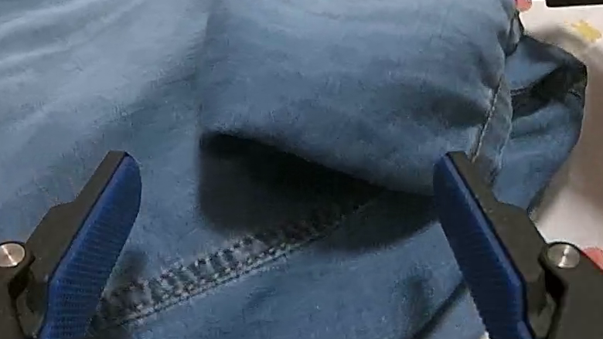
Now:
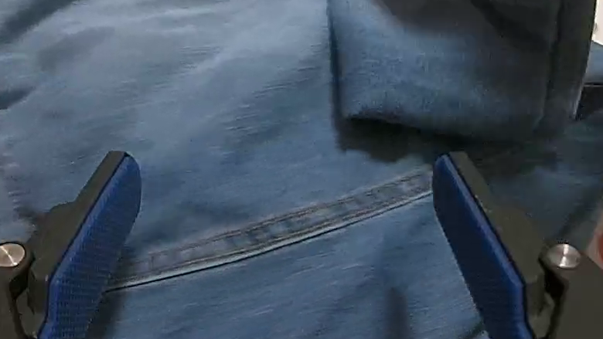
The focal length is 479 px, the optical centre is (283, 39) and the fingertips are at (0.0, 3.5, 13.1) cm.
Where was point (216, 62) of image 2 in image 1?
[38, 116]
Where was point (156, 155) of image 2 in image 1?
out of view
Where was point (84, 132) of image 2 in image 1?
out of view
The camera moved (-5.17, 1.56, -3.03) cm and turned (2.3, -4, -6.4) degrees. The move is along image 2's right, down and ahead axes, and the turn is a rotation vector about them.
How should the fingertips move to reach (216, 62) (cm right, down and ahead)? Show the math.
Match in image 1: (38, 116)
Lens distortion: too large to triangulate
Depth ≈ 18.2 cm
Right of the camera = (x − centre x) × depth / focal length = (216 − 283) × 18.2 / 479 = -2.5 cm
Down from the camera = (y − centre y) × depth / focal length = (62 − 39) × 18.2 / 479 = 0.9 cm
Offset = (right, down, depth) − fingertips = (-2.5, 0.9, 18.2) − (0.0, 3.5, 13.1) = (-2.5, -2.6, 5.1) cm
Between the fingers? no
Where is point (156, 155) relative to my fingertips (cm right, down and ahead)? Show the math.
Match in image 1: out of view, so can't triangulate
Depth ≈ 14.7 cm
Right of the camera ≈ -4.1 cm
Down from the camera ≈ 3.7 cm
Offset = (right, down, depth) − fingertips = (-4.1, 3.7, 14.7) − (0.0, 3.5, 13.1) = (-4.1, 0.2, 1.6) cm
Between the fingers? no
